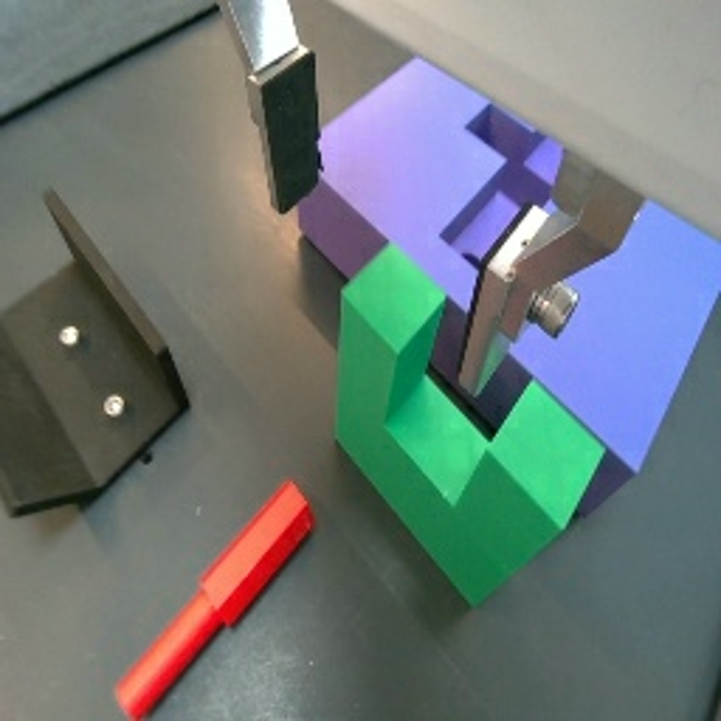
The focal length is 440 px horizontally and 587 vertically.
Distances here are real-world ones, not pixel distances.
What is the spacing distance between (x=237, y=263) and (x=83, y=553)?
161 mm

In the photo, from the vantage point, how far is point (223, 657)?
0.206 m

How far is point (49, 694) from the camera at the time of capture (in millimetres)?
197

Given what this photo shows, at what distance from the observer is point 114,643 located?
206 mm

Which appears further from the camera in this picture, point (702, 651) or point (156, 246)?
point (156, 246)

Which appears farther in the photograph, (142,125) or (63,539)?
(142,125)

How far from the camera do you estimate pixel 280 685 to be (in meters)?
0.203

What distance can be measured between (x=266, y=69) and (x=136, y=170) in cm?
23.7

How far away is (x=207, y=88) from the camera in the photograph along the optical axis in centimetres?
38.8

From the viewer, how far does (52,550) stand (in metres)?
0.222

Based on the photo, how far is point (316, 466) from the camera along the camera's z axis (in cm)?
24.8

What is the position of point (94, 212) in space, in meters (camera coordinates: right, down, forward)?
(-0.189, -0.081, 0.320)

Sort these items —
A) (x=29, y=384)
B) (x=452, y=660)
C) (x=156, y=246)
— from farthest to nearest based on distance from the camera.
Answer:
(x=156, y=246)
(x=29, y=384)
(x=452, y=660)

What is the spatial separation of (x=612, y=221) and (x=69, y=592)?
0.253m

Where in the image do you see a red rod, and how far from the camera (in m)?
[226, 590], 0.200 m

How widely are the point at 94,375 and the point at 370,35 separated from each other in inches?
13.86

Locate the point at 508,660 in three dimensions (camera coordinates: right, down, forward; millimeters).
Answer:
(76, 110, 212)

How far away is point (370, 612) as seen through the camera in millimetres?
218
